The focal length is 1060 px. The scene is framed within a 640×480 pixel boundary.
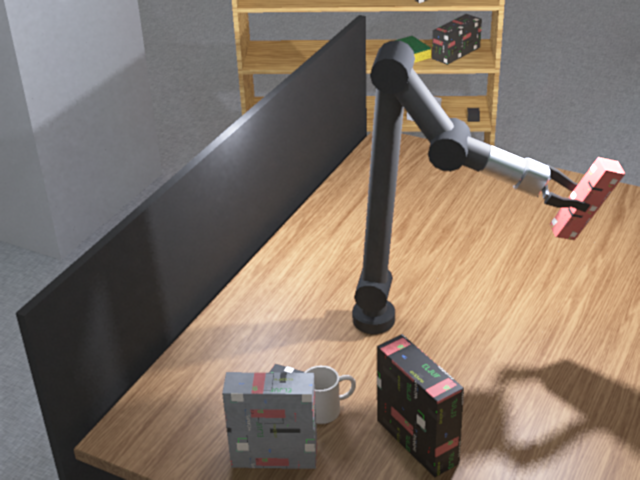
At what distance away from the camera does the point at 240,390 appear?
186.6 cm

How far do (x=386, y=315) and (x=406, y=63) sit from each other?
59.7 centimetres

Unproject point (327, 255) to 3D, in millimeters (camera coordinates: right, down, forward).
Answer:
(18, 37, 2502)

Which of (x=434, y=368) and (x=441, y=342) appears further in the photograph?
(x=441, y=342)

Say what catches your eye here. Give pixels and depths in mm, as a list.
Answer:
- box (588, 194): 1975 mm

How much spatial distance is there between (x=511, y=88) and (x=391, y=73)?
2.666 metres

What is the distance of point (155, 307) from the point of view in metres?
2.226

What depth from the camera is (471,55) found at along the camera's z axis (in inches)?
130.47

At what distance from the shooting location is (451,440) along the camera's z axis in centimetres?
190.6

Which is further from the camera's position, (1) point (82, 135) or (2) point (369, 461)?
(1) point (82, 135)

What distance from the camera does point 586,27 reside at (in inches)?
193.66

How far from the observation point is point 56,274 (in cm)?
351.1

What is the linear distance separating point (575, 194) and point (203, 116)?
2571 mm

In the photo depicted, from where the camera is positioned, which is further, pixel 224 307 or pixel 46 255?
pixel 46 255

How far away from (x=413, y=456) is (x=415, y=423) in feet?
0.293

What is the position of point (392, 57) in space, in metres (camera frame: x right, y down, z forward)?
(0.129, -0.325, 1.890)

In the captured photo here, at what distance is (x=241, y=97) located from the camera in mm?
3341

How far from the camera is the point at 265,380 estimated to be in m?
1.885
